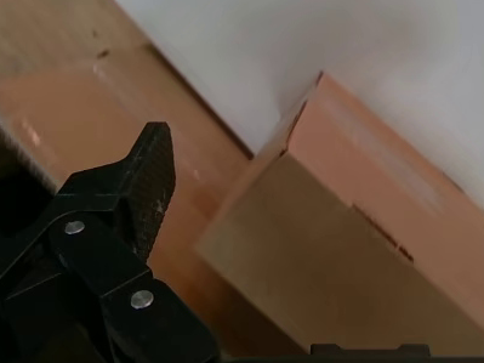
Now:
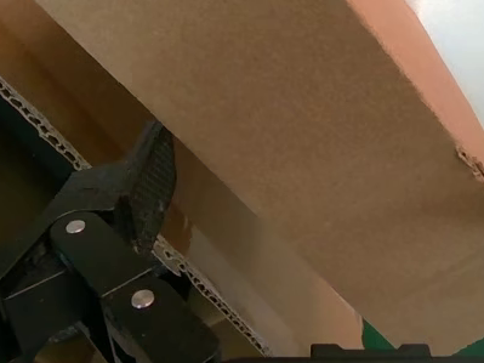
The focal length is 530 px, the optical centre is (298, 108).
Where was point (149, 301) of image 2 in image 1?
on the gripper
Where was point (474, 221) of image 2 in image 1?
out of view
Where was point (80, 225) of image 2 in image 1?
on the gripper
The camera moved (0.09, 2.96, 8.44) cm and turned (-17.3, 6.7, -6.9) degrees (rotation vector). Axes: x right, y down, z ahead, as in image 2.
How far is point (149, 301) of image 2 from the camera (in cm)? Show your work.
Same point in image 1: it moves with the camera, so can't triangulate
Depth by eye ≈ 8.7 cm
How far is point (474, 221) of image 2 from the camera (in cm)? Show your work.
Same point in image 1: out of view, so can't triangulate
Depth by eye ≈ 13.6 cm
